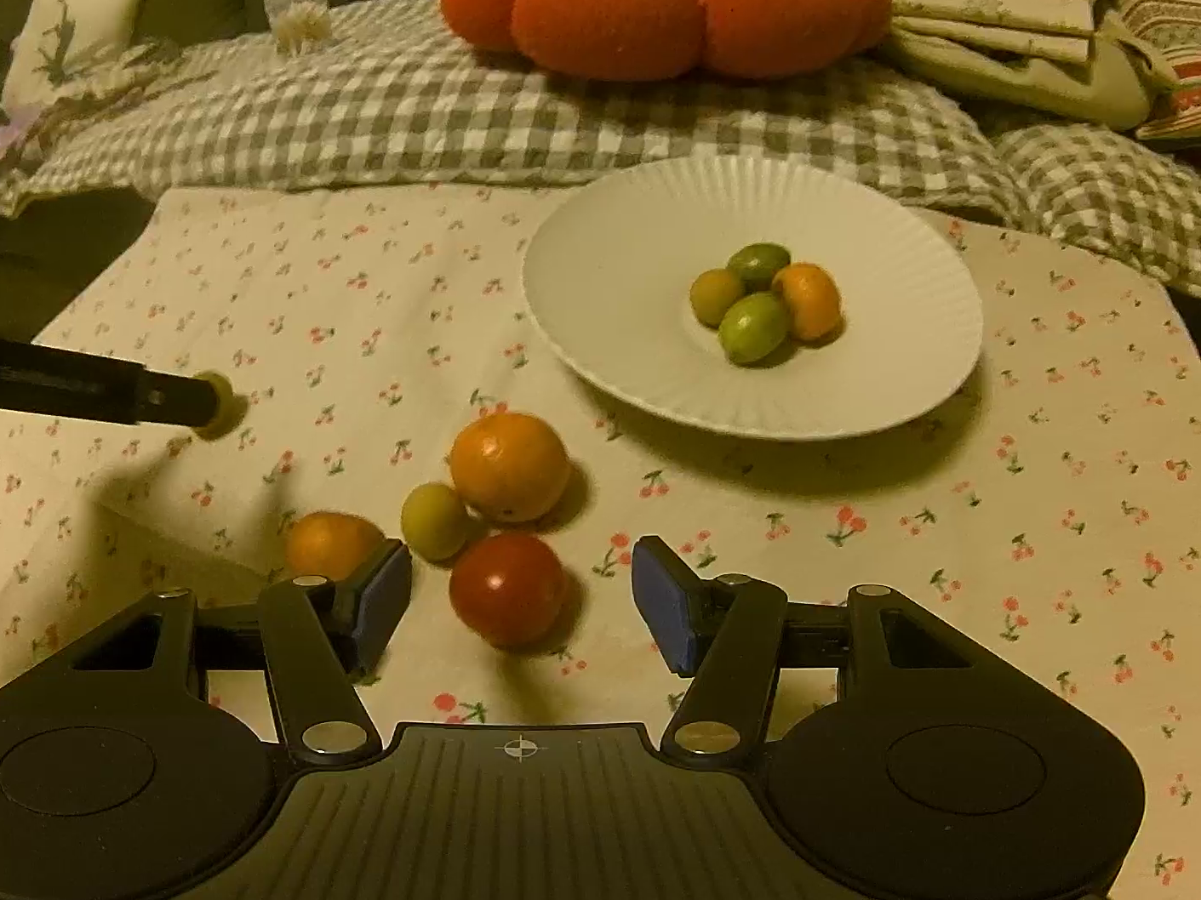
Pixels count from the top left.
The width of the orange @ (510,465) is 4 cm.
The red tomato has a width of 4 cm.
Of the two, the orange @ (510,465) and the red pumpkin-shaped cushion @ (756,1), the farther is the red pumpkin-shaped cushion.
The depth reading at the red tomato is 18 cm.
